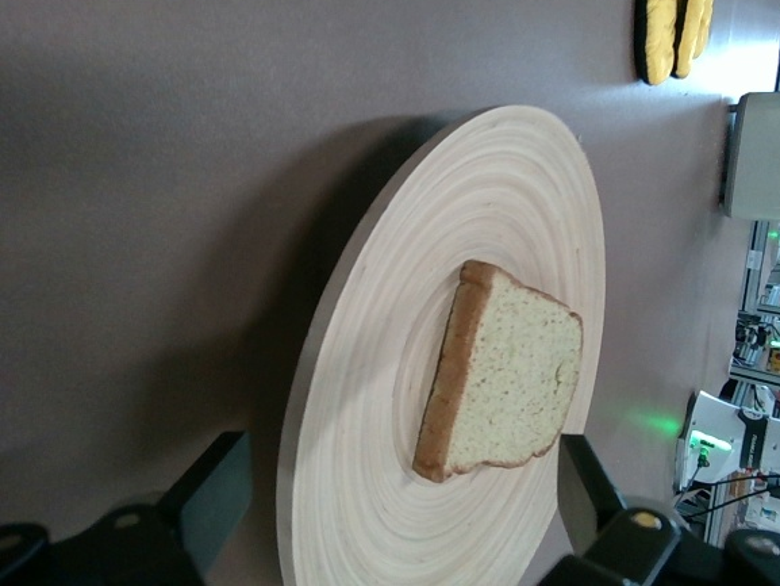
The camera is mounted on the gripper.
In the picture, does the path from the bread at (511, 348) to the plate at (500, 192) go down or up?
up

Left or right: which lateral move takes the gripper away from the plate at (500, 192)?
left

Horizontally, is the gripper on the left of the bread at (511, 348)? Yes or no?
Yes.

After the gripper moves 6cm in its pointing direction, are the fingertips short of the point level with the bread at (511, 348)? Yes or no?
Yes.

